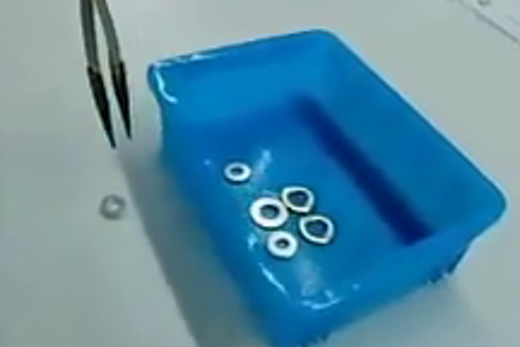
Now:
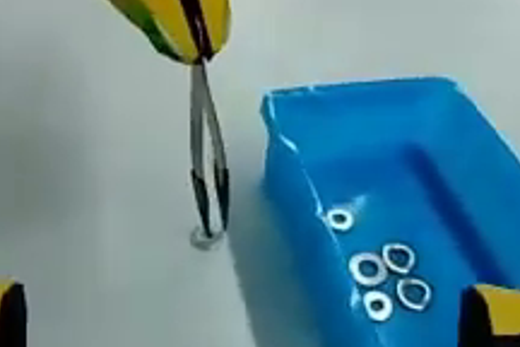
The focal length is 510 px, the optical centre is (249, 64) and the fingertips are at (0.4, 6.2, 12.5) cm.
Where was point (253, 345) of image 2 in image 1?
[170, 298]
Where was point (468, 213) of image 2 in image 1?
[361, 150]
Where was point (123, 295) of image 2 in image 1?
[44, 273]
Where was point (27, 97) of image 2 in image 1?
out of view
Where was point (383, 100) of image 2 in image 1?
[266, 58]
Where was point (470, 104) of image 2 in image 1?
[349, 51]
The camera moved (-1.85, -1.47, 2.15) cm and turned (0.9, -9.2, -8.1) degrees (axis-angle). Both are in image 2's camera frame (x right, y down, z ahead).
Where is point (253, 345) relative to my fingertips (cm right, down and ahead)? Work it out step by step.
Match in image 1: (170, 298)
Lens distortion: too large to triangulate
Depth by eye ≈ 19.8 cm
Right of the camera ≈ 0.2 cm
Down from the camera ≈ 12.2 cm
Offset = (right, down, depth) - fingertips = (0.2, 12.2, 19.8) - (0.4, 6.2, 12.5) = (-0.2, 6.0, 7.3) cm
Is that point where the fingertips would close? no
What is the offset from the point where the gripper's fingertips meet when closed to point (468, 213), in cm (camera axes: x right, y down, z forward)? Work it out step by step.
Match in image 1: (361, 150)
Lens distortion: too large to triangulate
Depth by eye ≈ 26.1 cm
Right of the camera ≈ 12.4 cm
Down from the camera ≈ 8.4 cm
Offset = (right, down, depth) - fingertips = (12.4, 8.4, 26.1) - (0.4, 6.2, 12.5) = (12.0, 2.2, 13.6) cm
Is that point where the fingertips would close? no
